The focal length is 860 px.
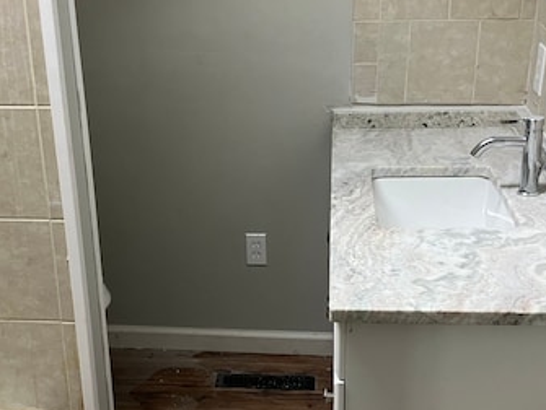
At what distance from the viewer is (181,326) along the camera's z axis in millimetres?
2979

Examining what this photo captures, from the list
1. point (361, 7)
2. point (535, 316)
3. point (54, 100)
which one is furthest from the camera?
point (361, 7)

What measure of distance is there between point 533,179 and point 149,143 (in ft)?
4.03

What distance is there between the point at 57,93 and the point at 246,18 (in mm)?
952

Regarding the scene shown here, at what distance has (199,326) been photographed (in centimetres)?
297

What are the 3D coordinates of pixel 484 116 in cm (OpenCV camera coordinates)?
(62, -26, 258)

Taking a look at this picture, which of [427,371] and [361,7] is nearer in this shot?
[427,371]

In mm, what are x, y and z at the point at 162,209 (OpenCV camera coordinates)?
(-366, 14, 2822)

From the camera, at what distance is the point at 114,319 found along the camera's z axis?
3.00 m

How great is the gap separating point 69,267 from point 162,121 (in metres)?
0.92

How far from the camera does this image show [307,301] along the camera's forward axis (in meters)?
2.90

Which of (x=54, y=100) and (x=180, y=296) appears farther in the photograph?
(x=180, y=296)

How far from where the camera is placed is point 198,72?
8.67 ft

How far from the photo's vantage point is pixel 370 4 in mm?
2523

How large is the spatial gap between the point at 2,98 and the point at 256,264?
1.28m

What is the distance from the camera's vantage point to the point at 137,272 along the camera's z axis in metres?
2.92

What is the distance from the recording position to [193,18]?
259 centimetres

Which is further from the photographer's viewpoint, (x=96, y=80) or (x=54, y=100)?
(x=96, y=80)

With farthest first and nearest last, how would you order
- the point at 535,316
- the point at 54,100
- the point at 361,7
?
the point at 361,7, the point at 54,100, the point at 535,316

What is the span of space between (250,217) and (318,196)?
24 centimetres

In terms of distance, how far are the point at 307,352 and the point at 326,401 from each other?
0.29m

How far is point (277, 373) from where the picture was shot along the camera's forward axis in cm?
285

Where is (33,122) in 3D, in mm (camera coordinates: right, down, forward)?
(-499, -171, 1782)
